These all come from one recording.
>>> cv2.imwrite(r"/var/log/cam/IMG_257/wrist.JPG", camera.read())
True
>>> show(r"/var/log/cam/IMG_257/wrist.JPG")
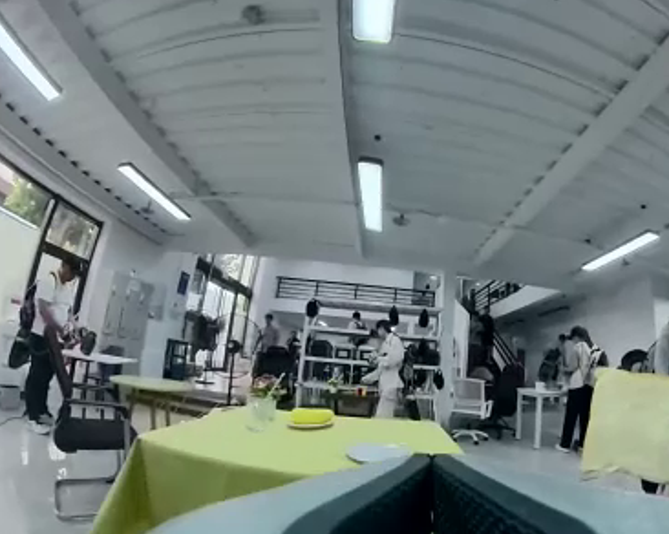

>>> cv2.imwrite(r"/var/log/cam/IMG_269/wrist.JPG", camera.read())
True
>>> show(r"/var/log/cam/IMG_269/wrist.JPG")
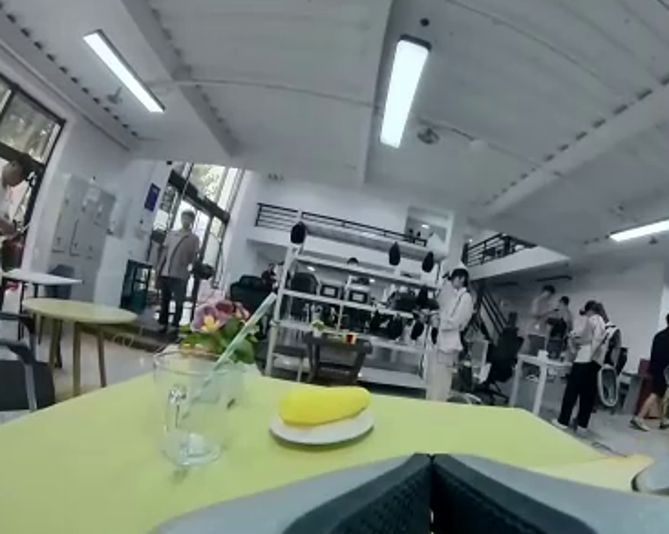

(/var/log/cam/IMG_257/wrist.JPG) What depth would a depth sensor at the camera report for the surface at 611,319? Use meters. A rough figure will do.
3.4
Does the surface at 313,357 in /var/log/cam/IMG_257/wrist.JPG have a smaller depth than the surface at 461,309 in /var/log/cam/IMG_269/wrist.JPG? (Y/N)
N.
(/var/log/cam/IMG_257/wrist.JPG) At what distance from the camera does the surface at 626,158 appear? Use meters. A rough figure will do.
1.5
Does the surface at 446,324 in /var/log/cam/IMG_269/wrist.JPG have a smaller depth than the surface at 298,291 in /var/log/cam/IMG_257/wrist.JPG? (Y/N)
Y.
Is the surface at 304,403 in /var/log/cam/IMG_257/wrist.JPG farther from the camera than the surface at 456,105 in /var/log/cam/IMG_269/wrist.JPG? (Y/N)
Y.
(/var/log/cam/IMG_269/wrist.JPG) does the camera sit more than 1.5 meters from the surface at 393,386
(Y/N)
Y.
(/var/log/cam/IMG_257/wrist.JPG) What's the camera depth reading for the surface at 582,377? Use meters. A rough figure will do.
2.3
